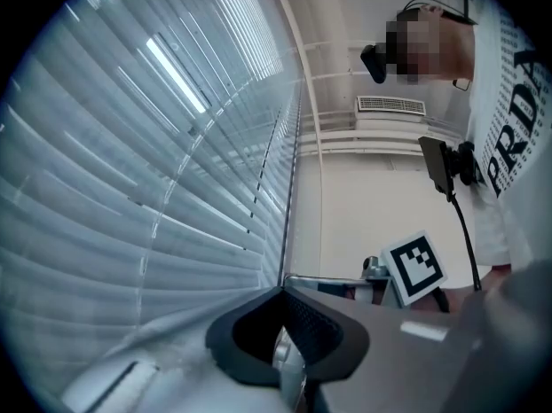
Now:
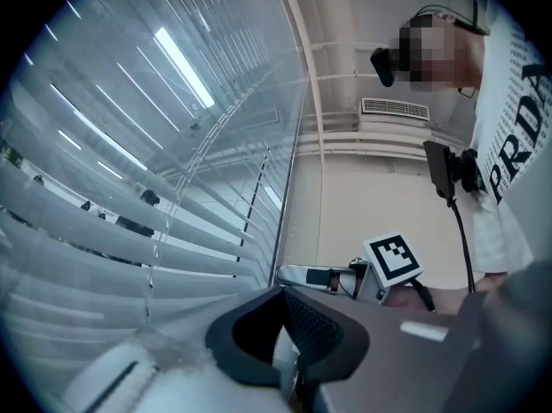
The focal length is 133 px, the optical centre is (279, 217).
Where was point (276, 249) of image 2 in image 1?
[283, 254]
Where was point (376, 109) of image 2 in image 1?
[372, 106]
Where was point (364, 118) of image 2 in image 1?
[360, 116]
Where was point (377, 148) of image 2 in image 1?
[375, 145]
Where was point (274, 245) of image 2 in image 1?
[281, 250]
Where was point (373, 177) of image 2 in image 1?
[372, 175]
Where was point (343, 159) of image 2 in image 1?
[341, 158]
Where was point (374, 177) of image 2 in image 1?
[374, 175]
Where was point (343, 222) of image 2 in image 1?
[345, 222]
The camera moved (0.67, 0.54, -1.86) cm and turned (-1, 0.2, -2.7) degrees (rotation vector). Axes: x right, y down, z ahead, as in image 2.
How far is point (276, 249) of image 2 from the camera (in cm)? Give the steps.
Match in image 1: (283, 254)
Lens distortion: small
Corrected for the turn = (283, 254) rotated by (1, -0.2, 2.7) degrees = (281, 252)
Shift in x = 281 − 276 = 5 px, too small to triangulate
Depth by eye ≈ 20.5 cm
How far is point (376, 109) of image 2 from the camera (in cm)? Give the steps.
Match in image 1: (372, 106)
Lens distortion: too large to triangulate
Depth by eye ≈ 106.1 cm
